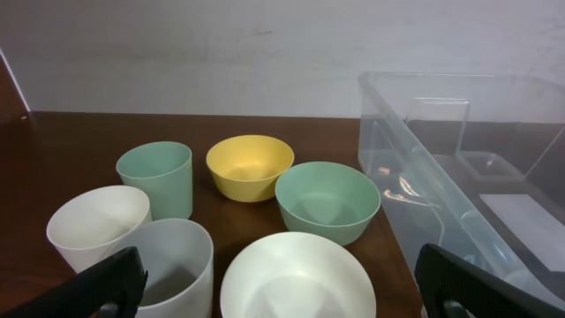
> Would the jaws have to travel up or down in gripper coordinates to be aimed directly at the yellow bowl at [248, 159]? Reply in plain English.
Move down.
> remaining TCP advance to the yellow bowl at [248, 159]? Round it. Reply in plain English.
Still 33 cm.
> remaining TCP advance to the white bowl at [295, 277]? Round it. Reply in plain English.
Still 13 cm.
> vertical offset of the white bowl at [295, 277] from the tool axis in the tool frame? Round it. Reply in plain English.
Should be 15 cm down.
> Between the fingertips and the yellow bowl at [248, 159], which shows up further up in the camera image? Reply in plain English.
The yellow bowl at [248, 159] is further up in the camera image.
